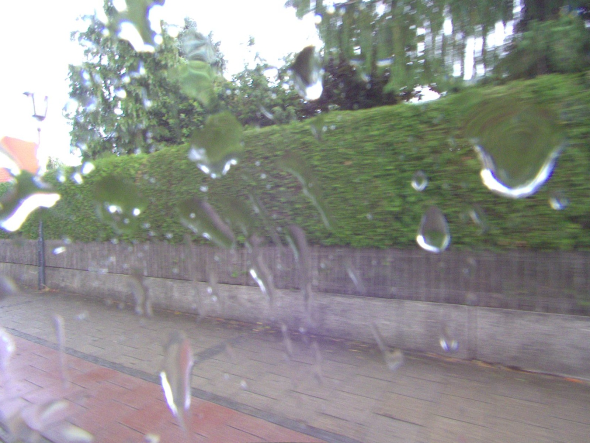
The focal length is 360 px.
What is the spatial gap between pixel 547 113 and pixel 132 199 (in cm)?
573

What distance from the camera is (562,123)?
314 centimetres

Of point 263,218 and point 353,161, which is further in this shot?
point 263,218

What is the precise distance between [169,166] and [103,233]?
2186mm

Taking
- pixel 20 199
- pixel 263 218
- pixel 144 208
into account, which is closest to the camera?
pixel 263 218

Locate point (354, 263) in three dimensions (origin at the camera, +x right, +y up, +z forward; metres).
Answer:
(0.69, -0.47, 4.23)

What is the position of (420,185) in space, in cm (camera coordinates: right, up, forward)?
(128, 35, 374)

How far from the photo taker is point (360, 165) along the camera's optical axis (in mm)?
4040

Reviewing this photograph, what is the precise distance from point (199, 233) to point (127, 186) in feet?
6.08

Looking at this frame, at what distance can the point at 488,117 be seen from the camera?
3.45 metres

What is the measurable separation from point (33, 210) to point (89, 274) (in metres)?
2.77

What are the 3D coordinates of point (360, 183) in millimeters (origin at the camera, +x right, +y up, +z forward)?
(717, 401, 4028)

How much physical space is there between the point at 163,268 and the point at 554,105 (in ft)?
17.6

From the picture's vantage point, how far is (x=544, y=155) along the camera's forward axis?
3218mm

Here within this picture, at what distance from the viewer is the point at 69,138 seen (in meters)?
10.4

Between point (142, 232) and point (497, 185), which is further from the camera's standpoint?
point (142, 232)

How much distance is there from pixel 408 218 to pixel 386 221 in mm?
253

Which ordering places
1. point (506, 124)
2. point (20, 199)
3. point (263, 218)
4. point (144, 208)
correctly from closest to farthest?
point (506, 124) → point (263, 218) → point (144, 208) → point (20, 199)

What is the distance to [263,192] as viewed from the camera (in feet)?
15.3

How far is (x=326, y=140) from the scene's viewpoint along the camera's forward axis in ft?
14.0

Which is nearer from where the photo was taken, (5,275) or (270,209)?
(270,209)

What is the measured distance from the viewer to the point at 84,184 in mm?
6908

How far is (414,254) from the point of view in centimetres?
383
